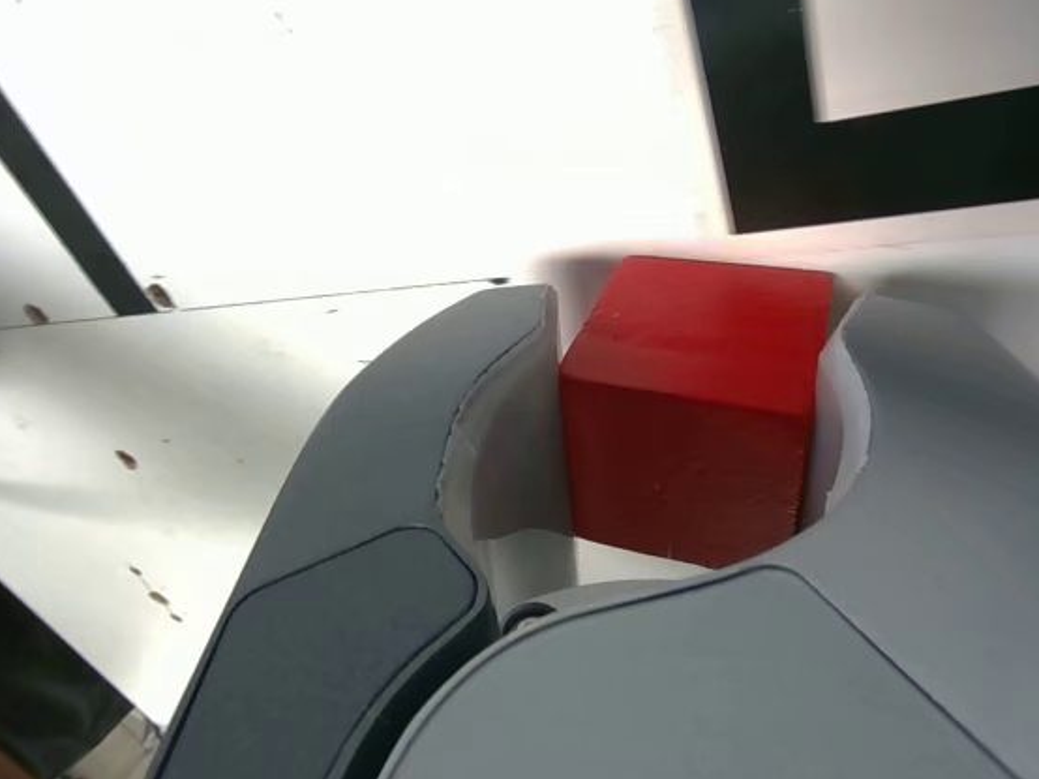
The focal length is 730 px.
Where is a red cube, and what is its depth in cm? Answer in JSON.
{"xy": [696, 408], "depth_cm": 11.1}
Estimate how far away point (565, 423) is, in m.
0.122
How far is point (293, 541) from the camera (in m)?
0.077
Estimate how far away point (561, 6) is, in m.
0.122
